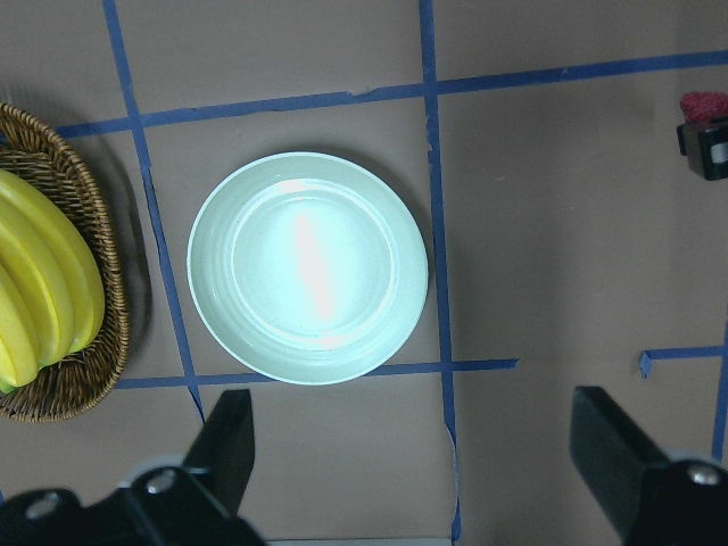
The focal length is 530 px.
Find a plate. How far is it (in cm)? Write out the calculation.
Location: (307, 258)
Edges: (188, 268), (427, 268)
Size in the image = 427 - 188 = 239 px
True size ≈ 19.6 cm
Depth = focal length * true size / size in the image = 530 * 19.6 / 239 = 43.5 cm
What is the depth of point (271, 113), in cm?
42.0
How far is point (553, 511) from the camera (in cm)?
51.3
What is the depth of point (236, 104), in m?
0.42
